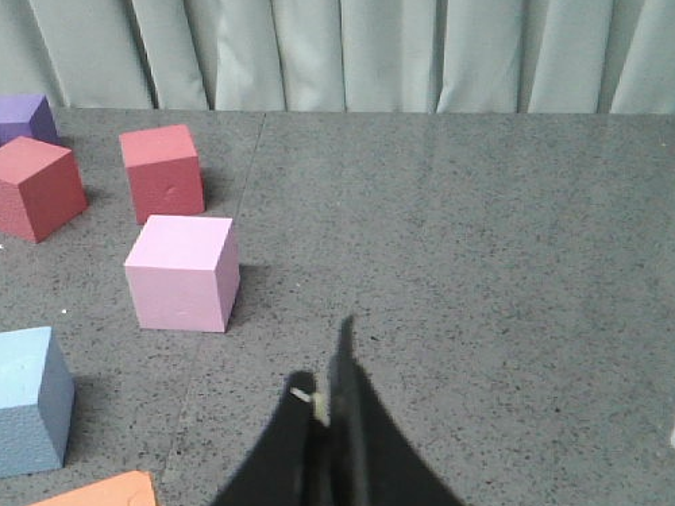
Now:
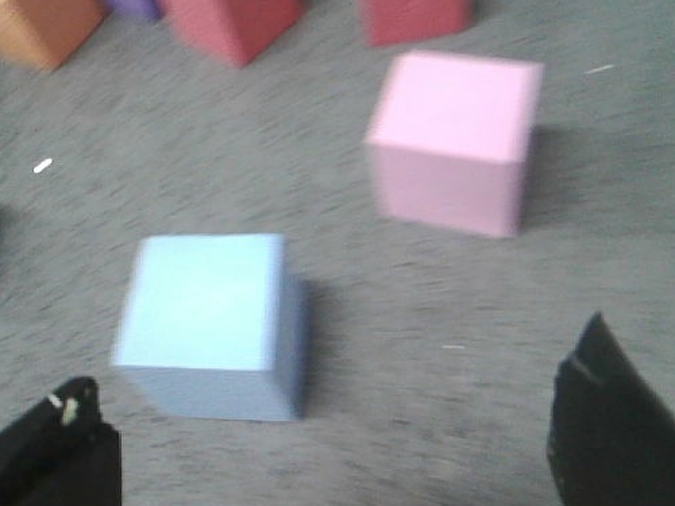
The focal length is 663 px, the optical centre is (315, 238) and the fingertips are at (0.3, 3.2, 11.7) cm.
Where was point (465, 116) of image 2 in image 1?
[189, 247]
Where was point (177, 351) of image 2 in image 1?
out of view
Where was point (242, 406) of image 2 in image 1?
[19, 456]
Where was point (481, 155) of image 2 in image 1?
[199, 269]
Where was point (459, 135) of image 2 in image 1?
[184, 258]
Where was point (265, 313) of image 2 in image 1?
[40, 372]
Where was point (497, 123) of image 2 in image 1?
[208, 250]
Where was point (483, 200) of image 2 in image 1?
[205, 303]
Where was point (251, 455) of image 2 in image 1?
[25, 496]
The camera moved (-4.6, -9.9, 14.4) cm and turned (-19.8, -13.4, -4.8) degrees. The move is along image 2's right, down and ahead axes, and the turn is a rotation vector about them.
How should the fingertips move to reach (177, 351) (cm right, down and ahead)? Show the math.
Same point in image 1: out of view, so can't triangulate
Estimated depth ≈ 25.4 cm
Right of the camera = (x - centre x) * depth / focal length = (177 - 315) * 25.4 / 663 = -5.3 cm
Down from the camera = (y - centre y) * depth / focal length = (351 - 238) * 25.4 / 663 = 4.3 cm
Offset = (right, down, depth) - fingertips = (-5.3, 4.3, 25.4) - (0.3, 3.2, 11.7) = (-5.6, 1.1, 13.7) cm
Between the fingers? no
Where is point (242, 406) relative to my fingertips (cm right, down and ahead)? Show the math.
Same point in image 1: (19, 456)
Lens distortion: small
Without the rotation = (19, 456) rotated by (19.8, 13.4, 4.8) degrees = (194, 196)
Parallax in y = 196 - 406 = -210 px
Pixels from centre = 196 - 238 = -42 px
Depth = (focal length * move down - pixels from centre * move ahead) / parallax = (663 * (-9.9) - (-42) * 14.4) / (-210) = (-6563.7 - (-604.8)) / (-210) = -5958.9 / (-210) = 28.4 cm
Right of the camera = (x - centre x) * depth / focal length = (242 - 315) * 28.4 / 663 = -3.1 cm
Down from the camera = (y - centre y) * depth / focal length = (406 - 238) * 28.4 / 663 = 7.2 cm
Offset = (right, down, depth) - fingertips = (-3.1, 7.2, 28.4) - (0.3, 3.2, 11.7) = (-3.4, 4.0, 16.7) cm
Between the fingers? no
